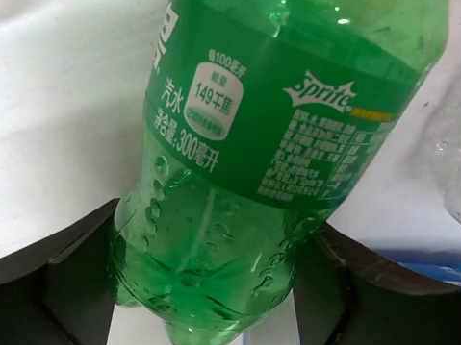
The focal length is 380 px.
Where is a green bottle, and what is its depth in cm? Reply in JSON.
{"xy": [284, 96], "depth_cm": 7.5}
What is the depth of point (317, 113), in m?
0.08
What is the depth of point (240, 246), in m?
0.10
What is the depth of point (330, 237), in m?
0.10
